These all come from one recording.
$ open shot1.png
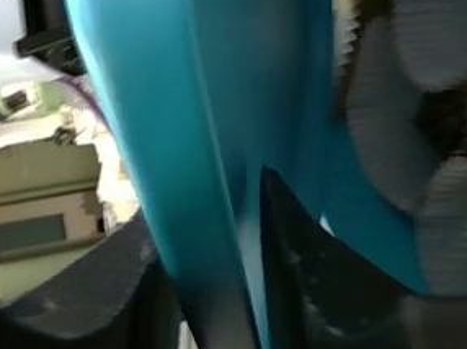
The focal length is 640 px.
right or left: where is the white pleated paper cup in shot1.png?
right
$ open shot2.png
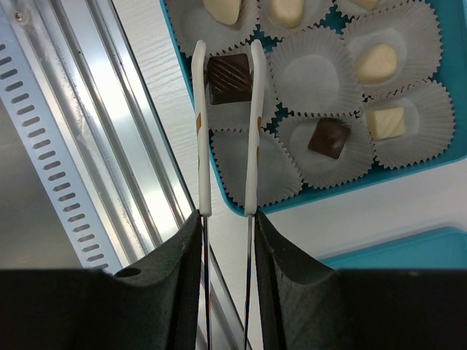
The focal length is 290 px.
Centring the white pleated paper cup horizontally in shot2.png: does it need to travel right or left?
left
